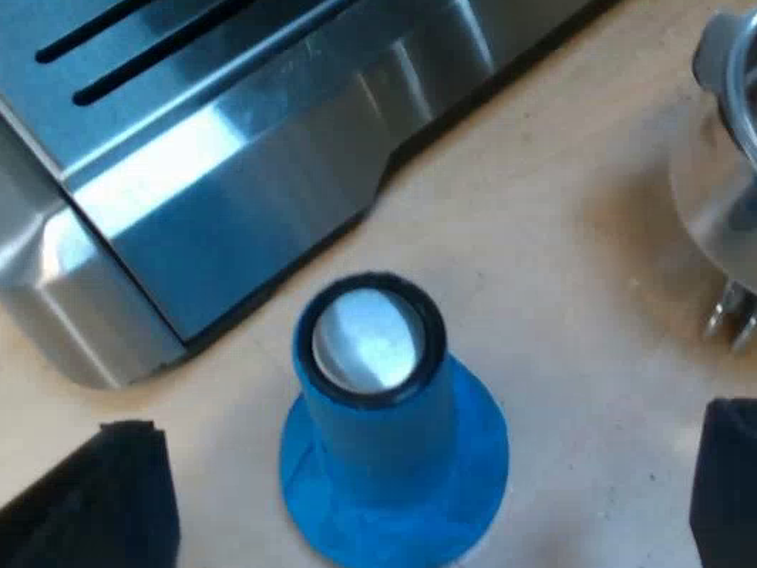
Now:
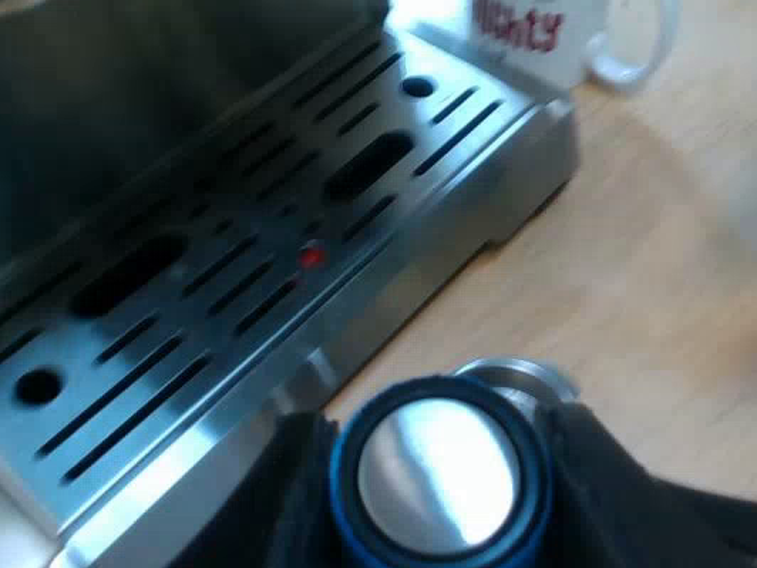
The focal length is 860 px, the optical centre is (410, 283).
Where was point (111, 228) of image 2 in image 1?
out of view
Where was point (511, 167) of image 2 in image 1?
out of view
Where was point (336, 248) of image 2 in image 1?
out of view
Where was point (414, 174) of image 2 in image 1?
out of view
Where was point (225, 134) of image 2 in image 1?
out of view
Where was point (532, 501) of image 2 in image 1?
on the gripper
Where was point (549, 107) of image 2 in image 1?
out of view
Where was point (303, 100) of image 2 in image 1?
out of view
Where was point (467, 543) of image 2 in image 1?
moved
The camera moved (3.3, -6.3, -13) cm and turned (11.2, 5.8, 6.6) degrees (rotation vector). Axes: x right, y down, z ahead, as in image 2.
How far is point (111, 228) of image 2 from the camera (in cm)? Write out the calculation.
In image 1: out of view, so can't triangulate
Estimated depth: about 38.0 cm
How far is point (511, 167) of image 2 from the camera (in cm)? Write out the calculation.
In image 1: out of view, so can't triangulate
Estimated depth: about 40.6 cm
